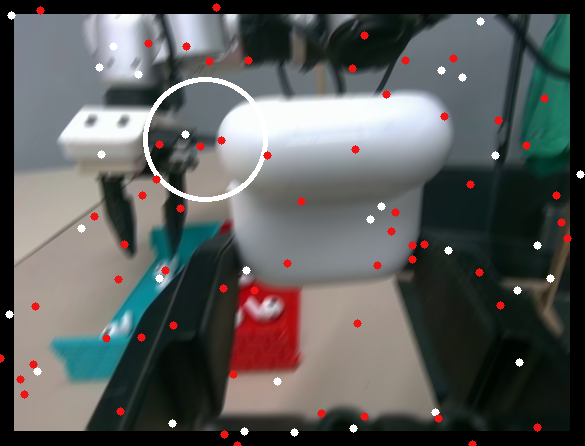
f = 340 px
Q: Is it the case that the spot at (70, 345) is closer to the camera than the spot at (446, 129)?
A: no
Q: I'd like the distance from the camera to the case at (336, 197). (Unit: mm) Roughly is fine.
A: Relative to the camera, the case at (336, 197) sits at a depth of 82 mm.
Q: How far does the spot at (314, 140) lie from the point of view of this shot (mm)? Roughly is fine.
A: The z-distance from the camera to the spot at (314, 140) is 68 mm.
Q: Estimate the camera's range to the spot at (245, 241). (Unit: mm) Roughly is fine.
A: Looking through the camera, the spot at (245, 241) is about 88 mm away.
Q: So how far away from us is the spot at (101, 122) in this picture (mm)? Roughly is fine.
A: The camera is separated from the spot at (101, 122) by 222 mm.
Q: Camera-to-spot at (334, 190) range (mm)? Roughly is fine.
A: Along the camera's viewing axis, the spot at (334, 190) is 75 mm out.
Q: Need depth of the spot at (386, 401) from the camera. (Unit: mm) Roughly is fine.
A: The estimated depth of the spot at (386, 401) from the camera is 165 mm.
